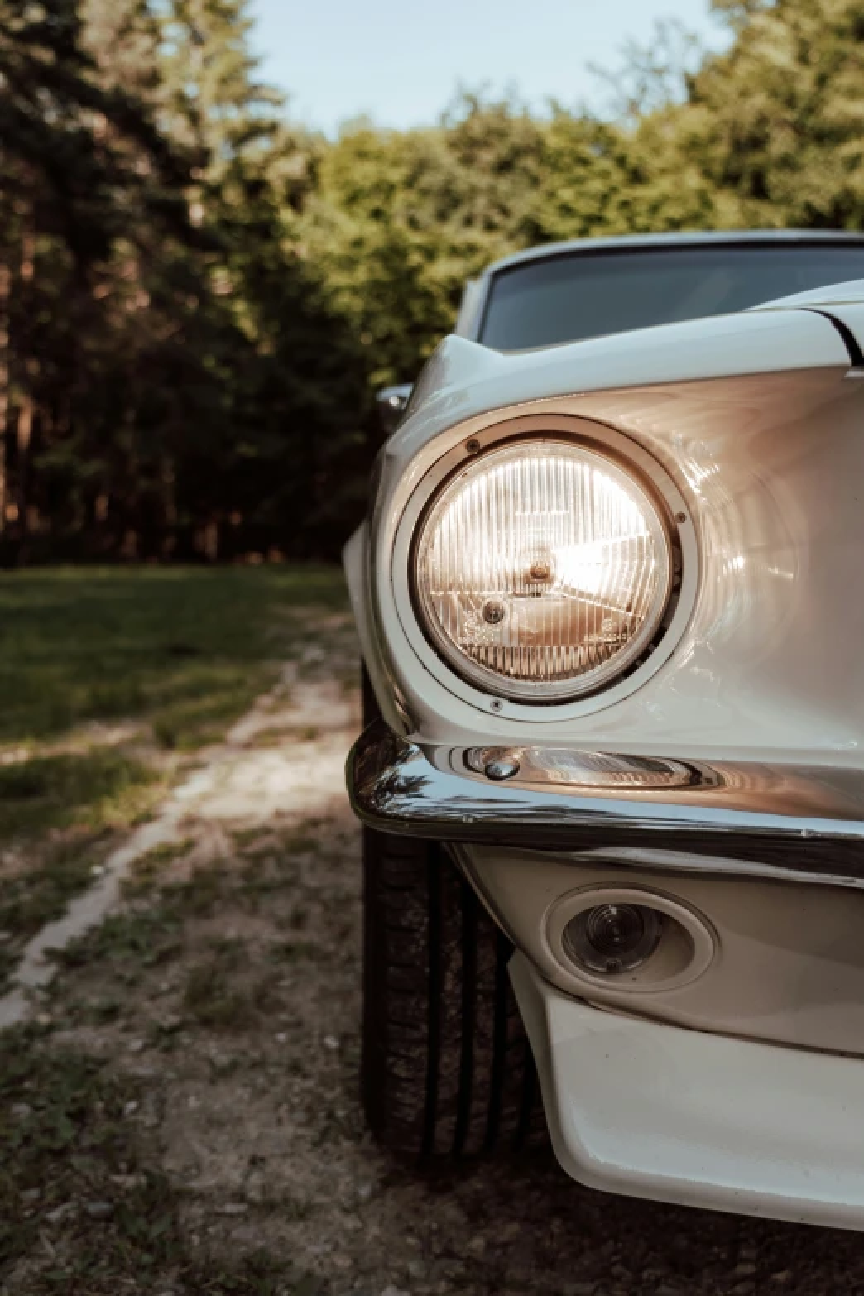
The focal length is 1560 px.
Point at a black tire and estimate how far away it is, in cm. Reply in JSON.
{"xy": [439, 1010], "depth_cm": 122.8}
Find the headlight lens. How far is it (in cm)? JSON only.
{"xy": [542, 570], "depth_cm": 106.9}
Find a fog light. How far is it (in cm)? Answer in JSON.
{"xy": [613, 937], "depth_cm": 106.1}
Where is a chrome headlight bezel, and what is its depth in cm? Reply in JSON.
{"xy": [636, 662], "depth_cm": 105.4}
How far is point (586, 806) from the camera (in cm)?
98.0
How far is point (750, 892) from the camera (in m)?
0.997
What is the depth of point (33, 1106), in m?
1.408
